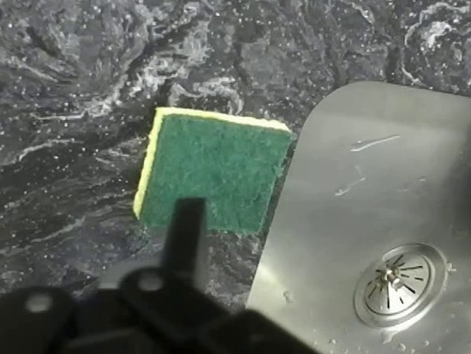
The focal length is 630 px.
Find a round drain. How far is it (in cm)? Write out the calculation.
Pixel: (400, 284)
Edge pixels: (365, 321), (435, 251)
Size in pixels = sqrt((435 - 365)**2 + (321 - 251)**2) = 99 px
Physical size ~ 11.3 cm
Distance = focal length * physical size / size in pixels = 630 * 11.3 / 99 = 71.9 cm
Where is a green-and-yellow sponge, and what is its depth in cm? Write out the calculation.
Pixel: (217, 153)
Edge pixels: (144, 163), (275, 181)
Size in pixels = sqrt((275 - 144)**2 + (181 - 163)**2) = 132 px
Physical size ~ 8.0 cm
Distance = focal length * physical size / size in pixels = 630 * 8.0 / 132 = 38.2 cm
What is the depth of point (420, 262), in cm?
71.2
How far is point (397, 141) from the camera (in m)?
0.612
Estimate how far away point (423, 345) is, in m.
0.770
